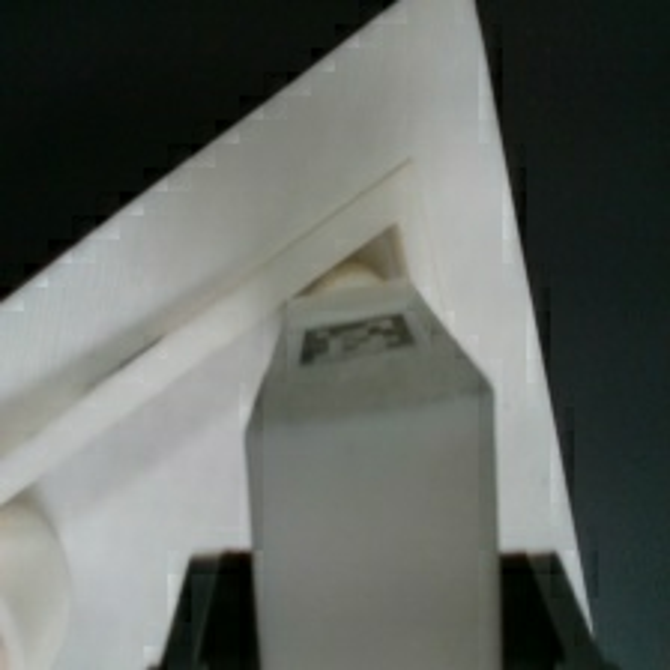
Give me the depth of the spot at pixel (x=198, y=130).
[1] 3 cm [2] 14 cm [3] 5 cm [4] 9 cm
[2] 14 cm
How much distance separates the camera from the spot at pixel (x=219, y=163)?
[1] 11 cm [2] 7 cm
[1] 11 cm
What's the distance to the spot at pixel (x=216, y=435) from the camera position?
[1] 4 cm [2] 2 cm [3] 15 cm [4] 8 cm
[3] 15 cm
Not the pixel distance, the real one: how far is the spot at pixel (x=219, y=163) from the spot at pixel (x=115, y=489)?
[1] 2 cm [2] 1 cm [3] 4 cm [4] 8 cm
[4] 8 cm
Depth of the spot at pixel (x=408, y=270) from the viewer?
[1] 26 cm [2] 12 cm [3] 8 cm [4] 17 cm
[2] 12 cm
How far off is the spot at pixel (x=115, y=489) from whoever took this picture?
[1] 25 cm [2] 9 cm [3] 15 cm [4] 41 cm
[3] 15 cm
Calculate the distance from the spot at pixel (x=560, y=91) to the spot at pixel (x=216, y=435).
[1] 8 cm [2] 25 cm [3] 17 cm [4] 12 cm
[4] 12 cm
